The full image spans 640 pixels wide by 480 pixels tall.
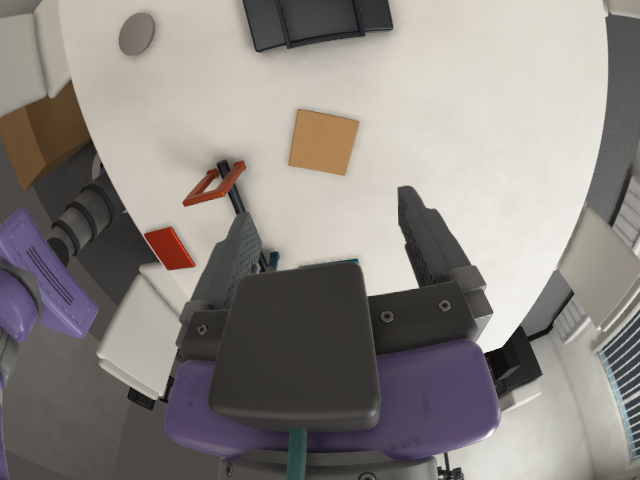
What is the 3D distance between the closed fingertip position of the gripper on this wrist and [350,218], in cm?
22.6

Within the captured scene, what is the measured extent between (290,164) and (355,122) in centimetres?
10.3

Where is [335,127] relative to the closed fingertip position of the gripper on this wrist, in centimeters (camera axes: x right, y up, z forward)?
(1.6, 12.7, 12.9)

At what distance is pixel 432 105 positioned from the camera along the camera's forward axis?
26.4 centimetres

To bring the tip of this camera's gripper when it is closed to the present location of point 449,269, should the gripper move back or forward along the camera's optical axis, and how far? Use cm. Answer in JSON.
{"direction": "back", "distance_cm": 7.2}

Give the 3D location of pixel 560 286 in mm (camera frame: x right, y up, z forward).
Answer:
(2662, -515, 1738)

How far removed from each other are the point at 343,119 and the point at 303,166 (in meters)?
0.083

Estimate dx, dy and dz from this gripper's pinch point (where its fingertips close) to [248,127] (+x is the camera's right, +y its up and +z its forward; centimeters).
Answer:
(-9.7, 13.2, 13.1)

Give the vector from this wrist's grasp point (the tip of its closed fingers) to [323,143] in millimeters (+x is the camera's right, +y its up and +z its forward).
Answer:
(1, 110, 142)

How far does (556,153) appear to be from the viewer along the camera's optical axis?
276 mm

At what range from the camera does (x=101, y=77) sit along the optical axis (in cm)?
20.8

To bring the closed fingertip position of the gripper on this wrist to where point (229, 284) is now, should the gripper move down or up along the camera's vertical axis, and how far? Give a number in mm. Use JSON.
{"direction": "down", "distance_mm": 36}

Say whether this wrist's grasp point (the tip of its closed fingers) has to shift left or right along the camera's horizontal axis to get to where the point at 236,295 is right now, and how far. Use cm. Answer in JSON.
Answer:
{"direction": "left", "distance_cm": 2.3}

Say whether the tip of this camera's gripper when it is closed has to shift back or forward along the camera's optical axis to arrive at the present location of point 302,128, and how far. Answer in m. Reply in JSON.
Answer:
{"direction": "forward", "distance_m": 0.130}

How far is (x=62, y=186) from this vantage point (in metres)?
1.055

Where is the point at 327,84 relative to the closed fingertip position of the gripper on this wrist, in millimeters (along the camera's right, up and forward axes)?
(6, 173, 98)

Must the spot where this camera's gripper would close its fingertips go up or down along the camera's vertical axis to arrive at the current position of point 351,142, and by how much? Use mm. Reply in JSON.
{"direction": "up", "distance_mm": 111}

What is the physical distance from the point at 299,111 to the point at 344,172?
103mm

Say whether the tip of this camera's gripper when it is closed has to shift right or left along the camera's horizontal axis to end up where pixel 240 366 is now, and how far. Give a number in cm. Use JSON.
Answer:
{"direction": "left", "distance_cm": 1.8}

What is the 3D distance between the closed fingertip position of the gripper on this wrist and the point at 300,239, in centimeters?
25.1
